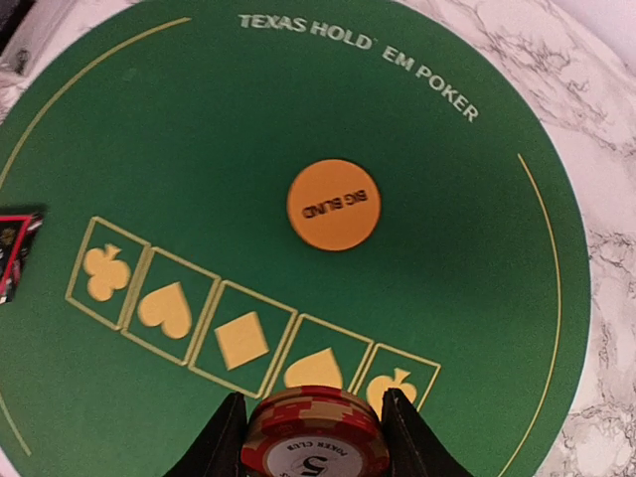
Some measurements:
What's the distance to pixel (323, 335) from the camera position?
7.1 in
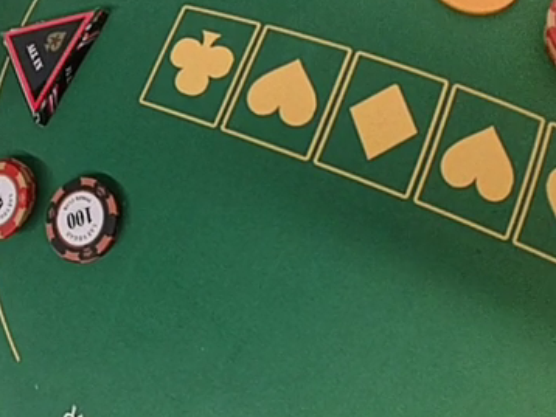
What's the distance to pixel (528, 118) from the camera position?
8.4 in
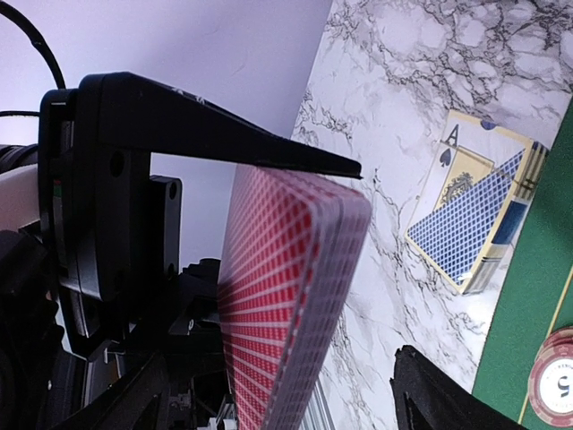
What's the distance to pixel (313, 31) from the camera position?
17.1 in
